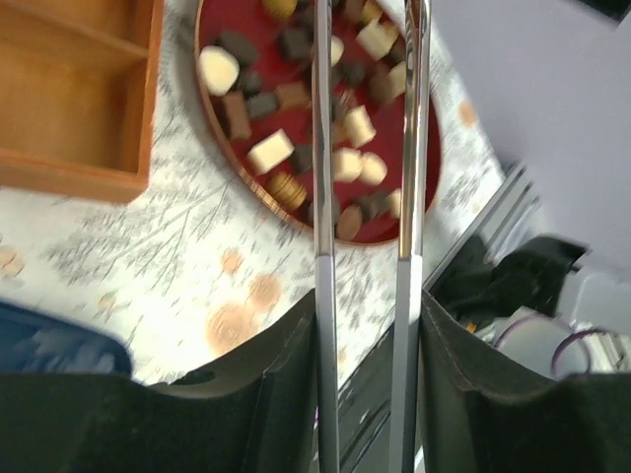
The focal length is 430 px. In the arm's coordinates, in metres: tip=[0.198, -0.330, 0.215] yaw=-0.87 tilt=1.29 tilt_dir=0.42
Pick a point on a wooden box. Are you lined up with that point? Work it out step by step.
Wooden box: pixel (58, 56)
Going straight down, the gripper lands at: (162, 330)
Gap right in the image ≈ -0.092 m
Gap up in the image ≈ 0.160 m
Image right, in the arm's axes = (cos(yaw), sin(yaw)) = (cos(-0.87), sin(-0.87)) = (0.645, -0.764)
Image up, in the arm's axes = (-sin(yaw), cos(yaw)) = (0.764, 0.645)
Move = gap right * image right + gap up * image up = -0.092 * (0.645, -0.764) + 0.160 * (0.764, 0.645) = (0.063, 0.173) m
New position = tip + move = (0.198, -0.330) + (0.063, 0.173) = (0.261, -0.157) m
Distance to move = sqrt(0.063^2 + 0.173^2) = 0.184 m
Lined up (within 0.02 m)? 0.184 >= 0.02, so no
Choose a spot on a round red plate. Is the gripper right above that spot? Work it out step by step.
Round red plate: pixel (221, 19)
Going straight down, the gripper lands at: (162, 330)
Gap right in the image ≈ 0.003 m
Gap up in the image ≈ 0.258 m
Image right, in the arm's axes = (cos(yaw), sin(yaw)) = (cos(-0.87), sin(-0.87)) = (0.645, -0.764)
Image up, in the arm's axes = (-sin(yaw), cos(yaw)) = (0.764, 0.645)
Move = gap right * image right + gap up * image up = 0.003 * (0.645, -0.764) + 0.258 * (0.764, 0.645) = (0.199, 0.164) m
New position = tip + move = (0.198, -0.330) + (0.199, 0.164) = (0.397, -0.166) m
Distance to move = sqrt(0.199^2 + 0.164^2) = 0.258 m
Lined up (within 0.02 m)? 0.258 >= 0.02, so no
